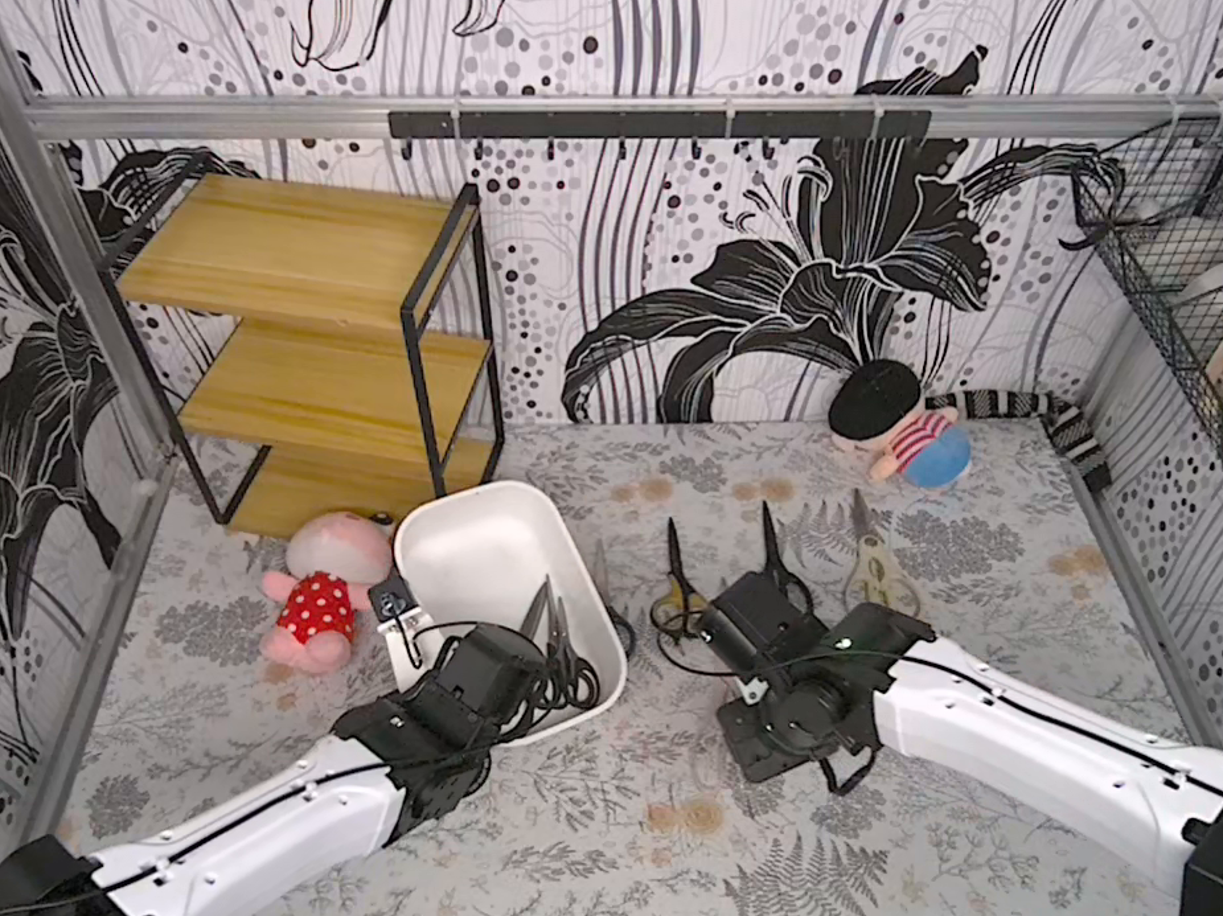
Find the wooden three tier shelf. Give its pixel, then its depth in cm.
(304, 353), 106.8 cm
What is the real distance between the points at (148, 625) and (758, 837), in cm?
68.0
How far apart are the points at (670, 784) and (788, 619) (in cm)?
32.6
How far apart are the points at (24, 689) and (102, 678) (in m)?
0.073
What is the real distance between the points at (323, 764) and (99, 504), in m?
0.711
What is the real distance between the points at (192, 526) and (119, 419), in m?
0.172
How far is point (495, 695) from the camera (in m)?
0.673
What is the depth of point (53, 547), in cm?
103.2
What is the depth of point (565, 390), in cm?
123.7
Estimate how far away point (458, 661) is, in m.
0.668
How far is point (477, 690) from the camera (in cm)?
65.8
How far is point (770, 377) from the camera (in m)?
1.227
